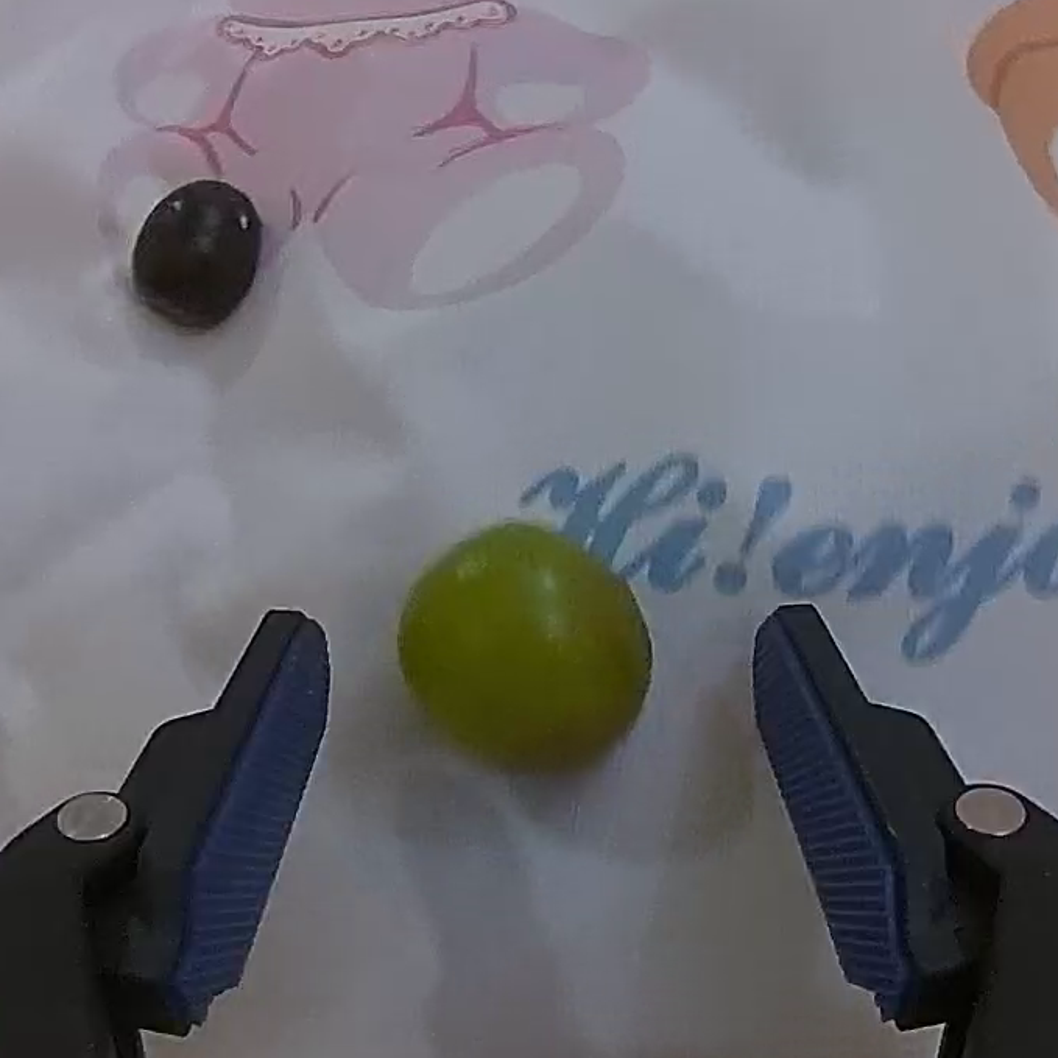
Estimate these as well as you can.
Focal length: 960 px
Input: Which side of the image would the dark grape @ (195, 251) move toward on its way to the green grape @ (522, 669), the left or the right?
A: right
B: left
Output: A
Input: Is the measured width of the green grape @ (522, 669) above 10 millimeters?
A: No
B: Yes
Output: B
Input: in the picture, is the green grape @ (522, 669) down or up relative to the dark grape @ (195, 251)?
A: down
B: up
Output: A
